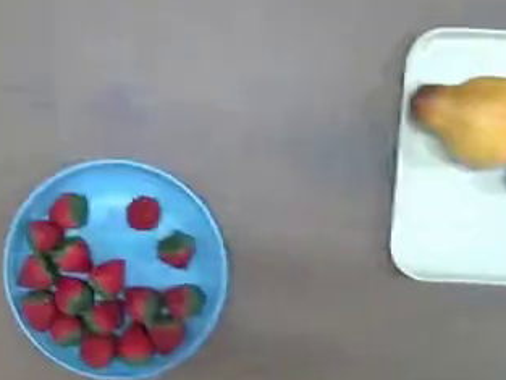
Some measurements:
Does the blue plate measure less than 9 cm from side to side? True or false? False
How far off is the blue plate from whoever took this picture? 55.9 cm
